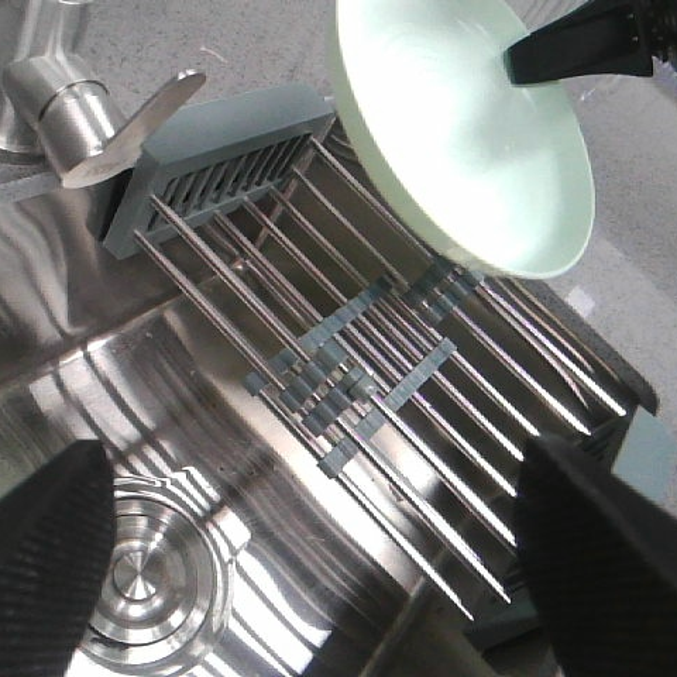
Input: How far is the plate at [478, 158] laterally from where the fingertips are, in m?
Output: right by 0.090 m
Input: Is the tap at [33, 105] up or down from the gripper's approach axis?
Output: up
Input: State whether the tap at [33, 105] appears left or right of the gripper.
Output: left
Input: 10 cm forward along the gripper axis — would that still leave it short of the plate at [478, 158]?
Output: yes
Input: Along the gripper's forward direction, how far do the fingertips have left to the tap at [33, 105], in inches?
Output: roughly 9.3 in
